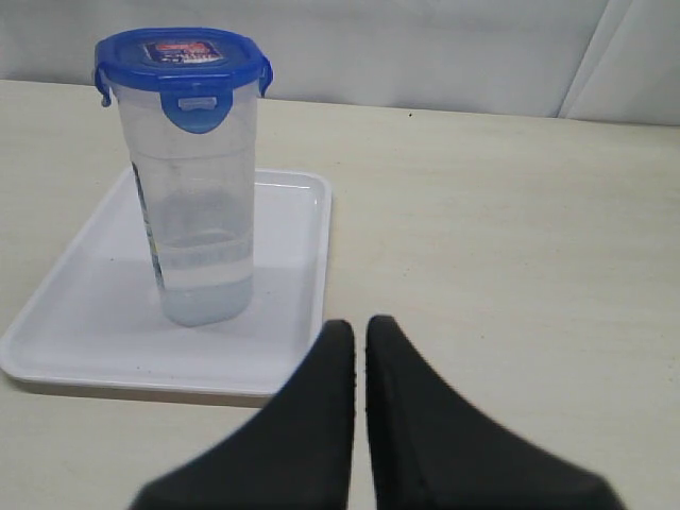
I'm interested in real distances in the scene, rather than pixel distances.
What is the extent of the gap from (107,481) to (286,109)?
0.48m

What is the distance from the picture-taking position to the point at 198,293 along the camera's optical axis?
0.34m

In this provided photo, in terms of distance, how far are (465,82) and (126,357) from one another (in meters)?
0.52

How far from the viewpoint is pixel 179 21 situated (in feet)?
2.09

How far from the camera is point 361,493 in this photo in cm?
27.9

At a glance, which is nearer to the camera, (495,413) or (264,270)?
(495,413)

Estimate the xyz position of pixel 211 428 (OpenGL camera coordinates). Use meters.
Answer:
(-0.071, -0.109, -0.295)

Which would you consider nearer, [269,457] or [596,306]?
[269,457]

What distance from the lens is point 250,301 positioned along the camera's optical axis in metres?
0.38

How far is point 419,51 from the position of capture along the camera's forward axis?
2.102 ft

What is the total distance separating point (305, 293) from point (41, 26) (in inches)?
20.64

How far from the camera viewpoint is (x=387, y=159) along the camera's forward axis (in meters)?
0.57

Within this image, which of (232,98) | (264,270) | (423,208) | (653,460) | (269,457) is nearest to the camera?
(269,457)

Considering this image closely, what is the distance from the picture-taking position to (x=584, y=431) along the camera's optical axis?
1.034 ft

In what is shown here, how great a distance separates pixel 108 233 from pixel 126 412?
176 mm

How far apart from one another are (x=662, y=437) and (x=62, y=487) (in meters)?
0.34

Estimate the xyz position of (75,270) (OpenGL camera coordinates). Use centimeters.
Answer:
(-19.2, -2.7, -38.5)

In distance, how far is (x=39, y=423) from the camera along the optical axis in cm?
28.8

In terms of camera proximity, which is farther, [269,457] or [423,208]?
[423,208]

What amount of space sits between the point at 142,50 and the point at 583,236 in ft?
1.32

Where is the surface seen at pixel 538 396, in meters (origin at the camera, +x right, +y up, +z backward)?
(0.125, -0.103, -0.332)

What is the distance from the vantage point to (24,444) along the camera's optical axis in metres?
0.28

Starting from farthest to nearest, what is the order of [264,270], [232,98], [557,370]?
1. [264,270]
2. [557,370]
3. [232,98]
